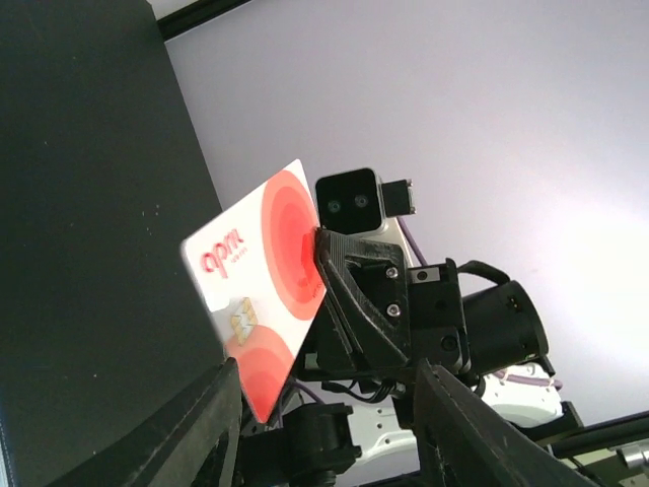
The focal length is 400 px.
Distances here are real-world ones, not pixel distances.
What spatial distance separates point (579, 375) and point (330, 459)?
538mm

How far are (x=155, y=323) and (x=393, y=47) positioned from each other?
25.75 inches

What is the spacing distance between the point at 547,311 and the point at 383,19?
632mm

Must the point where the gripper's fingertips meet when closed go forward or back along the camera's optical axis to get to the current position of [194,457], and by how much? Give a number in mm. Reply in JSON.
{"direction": "back", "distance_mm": 30}

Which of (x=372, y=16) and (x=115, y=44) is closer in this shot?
(x=115, y=44)

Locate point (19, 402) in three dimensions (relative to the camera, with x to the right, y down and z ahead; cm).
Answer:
(-21.0, 10.7, 27.1)

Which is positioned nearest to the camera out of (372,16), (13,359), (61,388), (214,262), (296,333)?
(214,262)

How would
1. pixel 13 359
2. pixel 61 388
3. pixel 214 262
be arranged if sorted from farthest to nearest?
pixel 61 388
pixel 13 359
pixel 214 262

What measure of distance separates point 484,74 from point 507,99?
0.064m

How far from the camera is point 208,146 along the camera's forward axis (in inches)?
32.49

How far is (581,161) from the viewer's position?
71.0 cm

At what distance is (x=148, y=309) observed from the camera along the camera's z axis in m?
0.437

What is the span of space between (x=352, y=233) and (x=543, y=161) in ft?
2.034

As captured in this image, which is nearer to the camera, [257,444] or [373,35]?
[257,444]

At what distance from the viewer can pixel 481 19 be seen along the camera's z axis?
28.94 inches

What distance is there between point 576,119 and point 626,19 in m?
0.186

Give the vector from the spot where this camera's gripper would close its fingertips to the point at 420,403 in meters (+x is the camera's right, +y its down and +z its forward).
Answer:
(0.021, 0.003, -0.005)

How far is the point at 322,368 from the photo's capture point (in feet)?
0.679

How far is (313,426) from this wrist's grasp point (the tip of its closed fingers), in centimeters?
39.3

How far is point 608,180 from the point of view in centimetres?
70.3

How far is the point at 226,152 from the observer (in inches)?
32.27

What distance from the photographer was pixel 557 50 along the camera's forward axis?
71.3 centimetres

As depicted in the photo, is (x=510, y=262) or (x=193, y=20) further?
(x=193, y=20)

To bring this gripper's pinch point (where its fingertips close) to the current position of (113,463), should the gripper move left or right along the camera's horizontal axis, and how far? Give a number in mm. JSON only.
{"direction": "left", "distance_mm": 29}

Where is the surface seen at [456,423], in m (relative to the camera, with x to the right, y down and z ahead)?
(0.022, 0.029, 0.066)

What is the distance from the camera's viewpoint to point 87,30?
0.508 meters

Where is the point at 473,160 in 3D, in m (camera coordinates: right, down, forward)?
(0.276, -0.160, 0.741)
